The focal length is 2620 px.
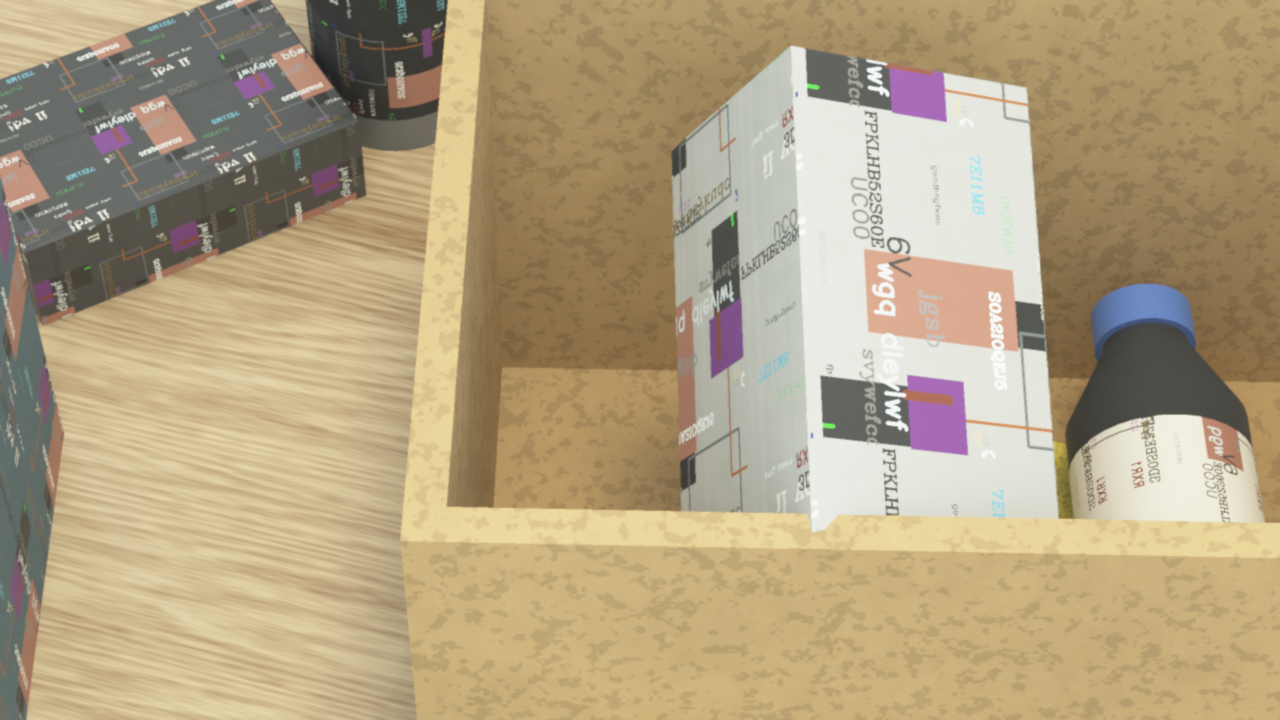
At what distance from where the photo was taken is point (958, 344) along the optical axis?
0.630 m

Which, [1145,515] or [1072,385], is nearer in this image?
[1145,515]

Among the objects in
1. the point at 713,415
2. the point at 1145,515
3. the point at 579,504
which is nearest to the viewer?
the point at 713,415

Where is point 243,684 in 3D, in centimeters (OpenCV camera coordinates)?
(-11.6, 9.5, 77.0)

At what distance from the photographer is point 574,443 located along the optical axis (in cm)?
82.5

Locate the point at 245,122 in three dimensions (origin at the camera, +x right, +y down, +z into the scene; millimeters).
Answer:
(-130, -78, 866)

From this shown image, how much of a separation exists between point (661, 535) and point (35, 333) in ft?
0.880

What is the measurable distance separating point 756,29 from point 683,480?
140 mm

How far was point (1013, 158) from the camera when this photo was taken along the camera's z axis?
2.144ft

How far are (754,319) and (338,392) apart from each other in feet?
0.783

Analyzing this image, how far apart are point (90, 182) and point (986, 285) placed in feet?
1.107

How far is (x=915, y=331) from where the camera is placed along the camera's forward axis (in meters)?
0.626

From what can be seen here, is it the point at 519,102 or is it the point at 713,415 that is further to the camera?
the point at 519,102

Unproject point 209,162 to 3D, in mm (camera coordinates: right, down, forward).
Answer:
(-140, -64, 854)

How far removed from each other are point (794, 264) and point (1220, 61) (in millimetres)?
182

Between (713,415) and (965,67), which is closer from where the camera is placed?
(713,415)

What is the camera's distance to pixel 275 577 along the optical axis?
0.795 m

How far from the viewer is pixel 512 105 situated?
2.475ft

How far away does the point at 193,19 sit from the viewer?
0.897m

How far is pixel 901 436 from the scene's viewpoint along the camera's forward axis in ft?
2.018

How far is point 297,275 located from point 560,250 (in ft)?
0.376

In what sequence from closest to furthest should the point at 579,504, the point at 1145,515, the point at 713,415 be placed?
the point at 713,415 < the point at 1145,515 < the point at 579,504

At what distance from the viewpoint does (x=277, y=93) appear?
0.875 meters
